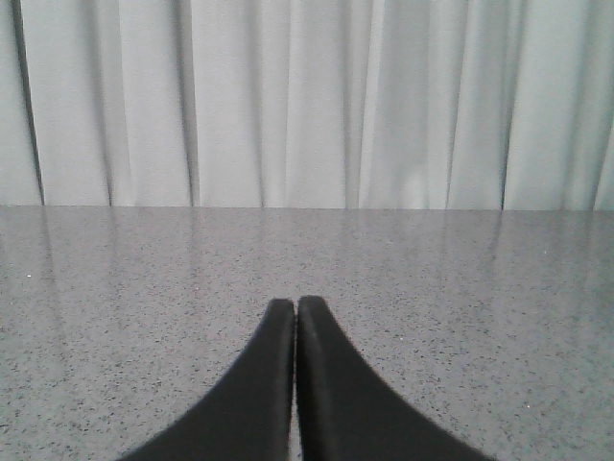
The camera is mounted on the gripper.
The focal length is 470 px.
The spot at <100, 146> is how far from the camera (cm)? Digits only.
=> 77.0
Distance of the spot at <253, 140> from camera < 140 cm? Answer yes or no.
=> yes
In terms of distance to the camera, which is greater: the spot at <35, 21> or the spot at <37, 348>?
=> spot at <35, 21>
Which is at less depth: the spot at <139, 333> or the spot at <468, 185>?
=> spot at <139, 333>
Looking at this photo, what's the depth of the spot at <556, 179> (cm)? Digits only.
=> 77.4
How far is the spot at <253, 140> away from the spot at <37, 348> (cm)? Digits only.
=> 46.4
